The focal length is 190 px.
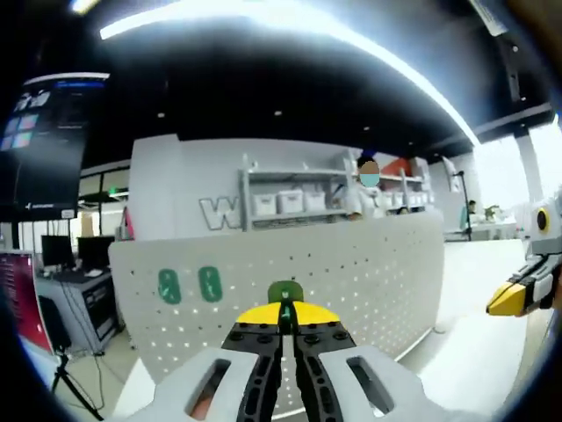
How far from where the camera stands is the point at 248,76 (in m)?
1.656

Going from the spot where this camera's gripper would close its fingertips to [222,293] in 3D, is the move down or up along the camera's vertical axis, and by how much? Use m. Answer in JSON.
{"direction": "down", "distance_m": 0.042}

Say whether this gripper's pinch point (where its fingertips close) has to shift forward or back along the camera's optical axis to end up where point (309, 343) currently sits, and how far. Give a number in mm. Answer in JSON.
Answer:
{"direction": "back", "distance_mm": 64}

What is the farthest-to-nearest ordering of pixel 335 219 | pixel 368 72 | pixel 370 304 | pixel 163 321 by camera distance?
pixel 335 219 → pixel 368 72 → pixel 370 304 → pixel 163 321

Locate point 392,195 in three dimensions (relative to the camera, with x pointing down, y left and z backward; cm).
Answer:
(-36.6, -204.0, -305.4)

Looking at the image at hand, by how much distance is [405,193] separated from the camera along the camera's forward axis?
311.0 cm

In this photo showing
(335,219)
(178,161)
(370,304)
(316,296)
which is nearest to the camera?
(316,296)

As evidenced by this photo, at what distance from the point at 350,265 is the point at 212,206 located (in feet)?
8.552

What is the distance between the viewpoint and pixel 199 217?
8.219ft

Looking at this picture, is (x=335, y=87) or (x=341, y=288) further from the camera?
(x=335, y=87)

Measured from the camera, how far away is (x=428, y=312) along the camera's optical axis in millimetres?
348

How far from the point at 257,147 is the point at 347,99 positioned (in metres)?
1.581

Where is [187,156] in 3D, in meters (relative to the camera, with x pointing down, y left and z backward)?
(-0.897, 1.483, -2.507)

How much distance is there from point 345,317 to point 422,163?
5540 millimetres

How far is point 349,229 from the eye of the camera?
0.868 feet

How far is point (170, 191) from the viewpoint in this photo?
228.1cm

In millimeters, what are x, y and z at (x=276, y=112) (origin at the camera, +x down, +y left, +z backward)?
(-1435, 107, -2348)

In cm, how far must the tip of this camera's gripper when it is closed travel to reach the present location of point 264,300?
10.9

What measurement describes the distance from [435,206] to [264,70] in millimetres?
5131

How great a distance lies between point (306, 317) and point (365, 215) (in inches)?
62.05

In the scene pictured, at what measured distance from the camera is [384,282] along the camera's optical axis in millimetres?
284

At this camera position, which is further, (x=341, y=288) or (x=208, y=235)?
(x=208, y=235)

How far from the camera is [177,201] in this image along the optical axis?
7.824 ft

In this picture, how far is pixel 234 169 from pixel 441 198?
16.971 feet

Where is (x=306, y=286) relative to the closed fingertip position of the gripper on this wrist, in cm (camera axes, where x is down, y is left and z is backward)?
(4.4, -3.2, -11.1)

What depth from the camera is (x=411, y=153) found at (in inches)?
148.19

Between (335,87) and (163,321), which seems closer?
(163,321)
